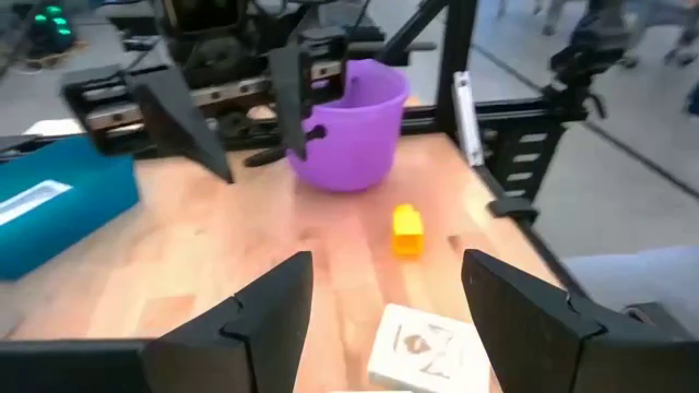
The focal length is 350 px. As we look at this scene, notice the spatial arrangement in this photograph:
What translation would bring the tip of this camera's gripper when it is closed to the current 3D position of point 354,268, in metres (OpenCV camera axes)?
(-0.008, 0.055, 0.276)

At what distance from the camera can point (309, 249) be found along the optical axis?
40.8cm

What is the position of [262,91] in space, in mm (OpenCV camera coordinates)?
(-65, -79, 255)

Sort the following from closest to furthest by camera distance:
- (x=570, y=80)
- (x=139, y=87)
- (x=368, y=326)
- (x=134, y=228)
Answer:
(x=139, y=87) < (x=368, y=326) < (x=134, y=228) < (x=570, y=80)

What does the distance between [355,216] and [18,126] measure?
3.24 meters

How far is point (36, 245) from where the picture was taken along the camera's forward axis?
37.7 cm

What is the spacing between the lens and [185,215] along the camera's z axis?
45.6cm

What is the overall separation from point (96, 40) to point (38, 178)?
471.5 centimetres

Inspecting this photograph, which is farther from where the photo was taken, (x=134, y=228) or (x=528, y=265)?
(x=134, y=228)

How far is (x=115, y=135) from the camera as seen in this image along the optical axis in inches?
9.22

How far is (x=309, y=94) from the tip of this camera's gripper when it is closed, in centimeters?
18.9

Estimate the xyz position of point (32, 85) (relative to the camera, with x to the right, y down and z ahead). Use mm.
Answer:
(-2895, -1034, 3166)

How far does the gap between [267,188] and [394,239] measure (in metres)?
0.21

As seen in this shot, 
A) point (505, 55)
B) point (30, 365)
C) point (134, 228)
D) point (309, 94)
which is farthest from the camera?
point (505, 55)

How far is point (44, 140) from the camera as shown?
57.9 cm

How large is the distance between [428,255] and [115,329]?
0.32 metres

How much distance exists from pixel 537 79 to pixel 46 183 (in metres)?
3.24

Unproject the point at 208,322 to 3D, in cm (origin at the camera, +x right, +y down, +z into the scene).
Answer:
(-2.6, 2.2, 6.3)

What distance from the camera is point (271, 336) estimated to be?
2.75 inches

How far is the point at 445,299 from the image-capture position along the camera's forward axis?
13.86 inches

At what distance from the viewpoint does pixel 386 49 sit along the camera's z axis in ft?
1.74

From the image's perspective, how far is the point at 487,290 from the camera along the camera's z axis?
0.290 ft

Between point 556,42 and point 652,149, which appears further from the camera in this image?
point 556,42

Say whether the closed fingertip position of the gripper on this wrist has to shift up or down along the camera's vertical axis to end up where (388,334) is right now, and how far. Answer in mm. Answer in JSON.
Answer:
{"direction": "down", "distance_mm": 96}

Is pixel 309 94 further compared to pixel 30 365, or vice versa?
pixel 309 94

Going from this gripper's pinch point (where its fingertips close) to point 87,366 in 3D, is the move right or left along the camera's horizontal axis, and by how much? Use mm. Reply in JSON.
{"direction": "left", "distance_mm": 37}
